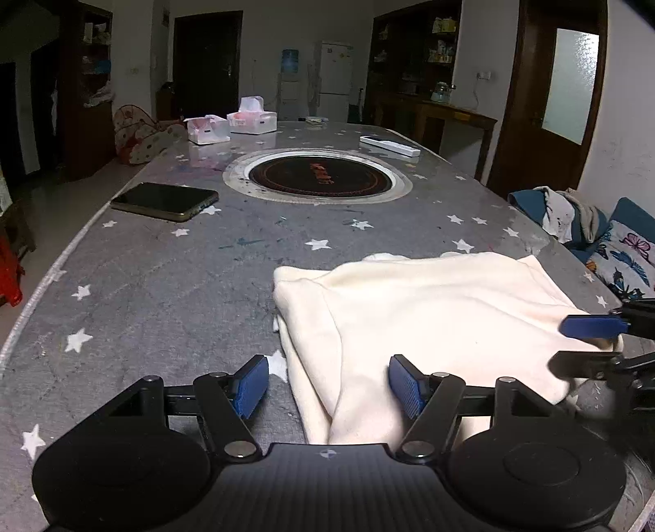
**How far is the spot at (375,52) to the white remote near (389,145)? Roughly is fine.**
Approx. 4512 mm

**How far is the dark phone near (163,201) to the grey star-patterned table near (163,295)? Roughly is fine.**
Approx. 186 mm

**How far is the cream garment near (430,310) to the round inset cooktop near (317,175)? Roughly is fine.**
Approx. 350 mm

